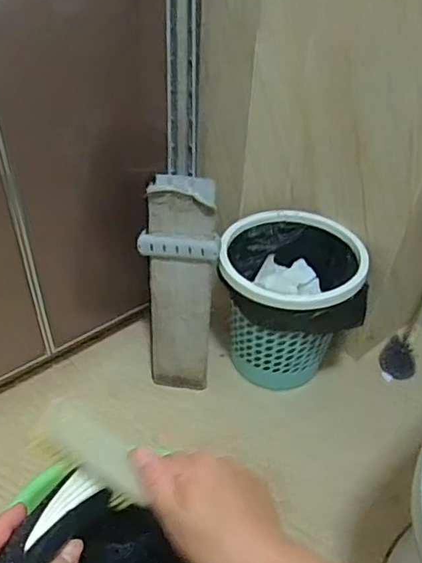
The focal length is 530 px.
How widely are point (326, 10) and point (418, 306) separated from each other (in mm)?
559

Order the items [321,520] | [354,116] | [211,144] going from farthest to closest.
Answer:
[211,144], [354,116], [321,520]

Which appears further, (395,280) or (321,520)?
(395,280)

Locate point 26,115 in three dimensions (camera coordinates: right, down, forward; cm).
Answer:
(-33.3, -27.9, 107.1)

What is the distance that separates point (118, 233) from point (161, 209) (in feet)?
0.78

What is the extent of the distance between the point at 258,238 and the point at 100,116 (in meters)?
0.36

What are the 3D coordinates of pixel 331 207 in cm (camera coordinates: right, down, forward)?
(23.0, -12.5, 106.6)

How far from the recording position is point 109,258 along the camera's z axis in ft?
3.84

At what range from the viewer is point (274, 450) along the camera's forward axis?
100.0 cm

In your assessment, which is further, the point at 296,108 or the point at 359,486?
the point at 296,108

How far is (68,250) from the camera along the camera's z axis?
116.9cm

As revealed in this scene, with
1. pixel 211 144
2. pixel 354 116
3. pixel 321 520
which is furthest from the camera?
pixel 211 144

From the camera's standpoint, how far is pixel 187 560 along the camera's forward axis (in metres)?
0.32

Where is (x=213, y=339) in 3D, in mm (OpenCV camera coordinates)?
(6, 135, 1154)

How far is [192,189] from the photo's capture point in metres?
0.93

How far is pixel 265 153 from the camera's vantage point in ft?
3.47

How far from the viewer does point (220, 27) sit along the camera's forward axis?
0.96 metres

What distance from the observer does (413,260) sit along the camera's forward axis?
105.2 cm

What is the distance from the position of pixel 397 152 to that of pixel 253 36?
0.28m

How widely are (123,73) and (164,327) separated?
1.433 ft

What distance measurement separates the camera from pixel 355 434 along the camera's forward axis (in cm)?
101.3

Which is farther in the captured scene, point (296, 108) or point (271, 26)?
point (296, 108)

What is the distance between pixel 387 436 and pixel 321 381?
0.19 m
